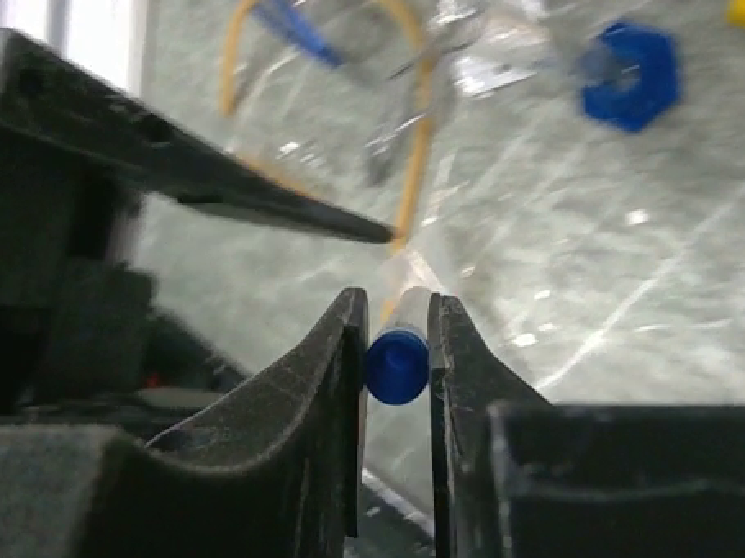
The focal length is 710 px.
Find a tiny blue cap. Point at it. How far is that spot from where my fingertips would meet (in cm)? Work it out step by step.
Where the fingertips would meet: at (404, 308), depth ≈ 14.9 cm
Tiny blue cap: at (397, 354), depth ≈ 13.4 cm
Forward = object depth − fingertip depth = 13.4 − 14.9 = -1.5 cm
Right of the fingertips ≈ -0.1 cm
Down from the fingertips ≈ 0.7 cm
Distance = √(forward² + right² + down²) = √((-1.5)² + (-0.1)² + 0.7²) = 1.7 cm
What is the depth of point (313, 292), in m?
0.490
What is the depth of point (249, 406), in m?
0.086
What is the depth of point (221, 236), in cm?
53.8
